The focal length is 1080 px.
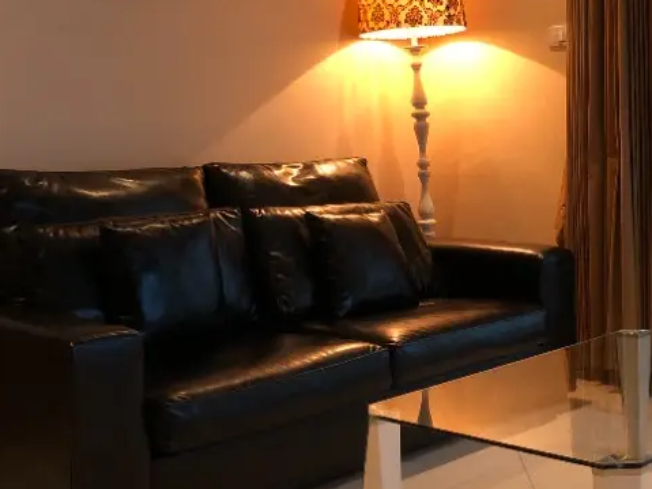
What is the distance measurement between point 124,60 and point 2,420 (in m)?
1.54

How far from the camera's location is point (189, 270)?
315 centimetres

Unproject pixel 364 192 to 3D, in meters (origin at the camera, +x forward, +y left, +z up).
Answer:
(3.94, -0.14, 0.19)

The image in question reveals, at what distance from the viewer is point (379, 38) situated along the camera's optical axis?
175 inches

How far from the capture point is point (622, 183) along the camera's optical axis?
12.7 feet

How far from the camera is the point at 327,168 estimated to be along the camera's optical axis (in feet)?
12.8

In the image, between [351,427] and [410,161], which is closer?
[351,427]

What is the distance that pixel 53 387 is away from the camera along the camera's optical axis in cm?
245

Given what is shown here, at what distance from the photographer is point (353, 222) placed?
11.7 ft

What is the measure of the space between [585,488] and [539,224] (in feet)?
5.41

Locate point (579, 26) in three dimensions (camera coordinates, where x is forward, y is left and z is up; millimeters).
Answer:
(4007, -961, 827)

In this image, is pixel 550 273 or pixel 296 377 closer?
pixel 296 377

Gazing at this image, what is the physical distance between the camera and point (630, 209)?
3869 millimetres

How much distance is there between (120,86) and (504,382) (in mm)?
1832

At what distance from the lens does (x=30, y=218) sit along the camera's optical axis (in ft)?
10.3

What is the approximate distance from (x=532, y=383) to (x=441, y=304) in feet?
3.14

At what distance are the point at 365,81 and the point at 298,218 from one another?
3.92 feet

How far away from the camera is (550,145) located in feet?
14.2

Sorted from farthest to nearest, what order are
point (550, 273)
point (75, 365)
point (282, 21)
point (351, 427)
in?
point (282, 21) → point (550, 273) → point (351, 427) → point (75, 365)

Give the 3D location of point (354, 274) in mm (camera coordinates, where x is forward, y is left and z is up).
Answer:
(3448, -93, -94)

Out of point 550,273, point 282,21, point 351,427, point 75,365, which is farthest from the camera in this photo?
point 282,21

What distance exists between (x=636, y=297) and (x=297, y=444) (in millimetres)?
1626
